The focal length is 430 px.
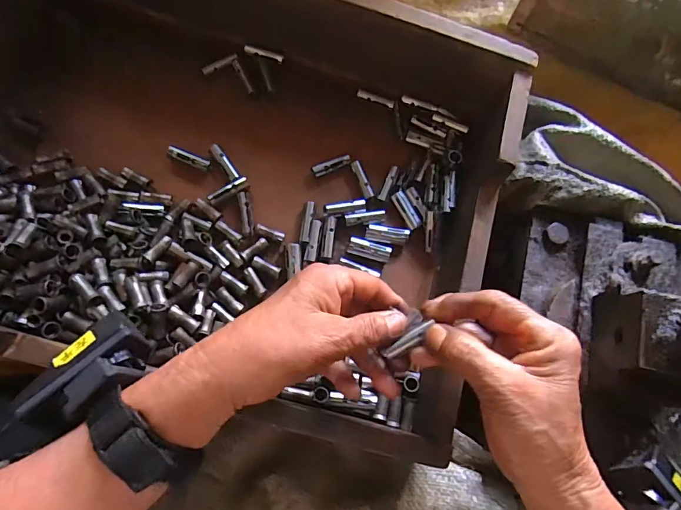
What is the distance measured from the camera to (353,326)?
0.255m

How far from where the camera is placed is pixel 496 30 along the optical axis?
1.638 ft

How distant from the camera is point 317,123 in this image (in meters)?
0.401

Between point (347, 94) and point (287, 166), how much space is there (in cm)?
9.3

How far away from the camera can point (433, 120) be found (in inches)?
16.33

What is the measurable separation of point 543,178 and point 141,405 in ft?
1.143

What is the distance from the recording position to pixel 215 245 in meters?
0.360

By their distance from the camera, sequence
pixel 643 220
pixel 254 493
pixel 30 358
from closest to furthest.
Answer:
pixel 30 358
pixel 254 493
pixel 643 220

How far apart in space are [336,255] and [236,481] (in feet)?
0.635

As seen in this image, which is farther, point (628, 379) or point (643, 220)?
point (643, 220)

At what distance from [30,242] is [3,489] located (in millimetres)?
169

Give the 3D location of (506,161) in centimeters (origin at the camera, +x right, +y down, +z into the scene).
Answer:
(13.1, -7.4, 34.0)

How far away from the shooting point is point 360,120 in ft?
1.338

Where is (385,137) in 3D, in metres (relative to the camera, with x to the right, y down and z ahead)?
(0.042, -0.110, 0.406)

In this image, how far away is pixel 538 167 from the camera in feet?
1.249

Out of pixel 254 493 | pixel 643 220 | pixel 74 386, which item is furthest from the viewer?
pixel 643 220

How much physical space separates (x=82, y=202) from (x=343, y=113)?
9.29 inches

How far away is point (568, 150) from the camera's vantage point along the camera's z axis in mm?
386

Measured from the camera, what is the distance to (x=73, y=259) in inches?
12.62

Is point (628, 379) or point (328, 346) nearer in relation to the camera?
point (328, 346)

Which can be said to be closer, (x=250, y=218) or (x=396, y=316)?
(x=396, y=316)

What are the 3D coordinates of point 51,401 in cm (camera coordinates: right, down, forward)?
(-15.4, 7.8, 23.0)
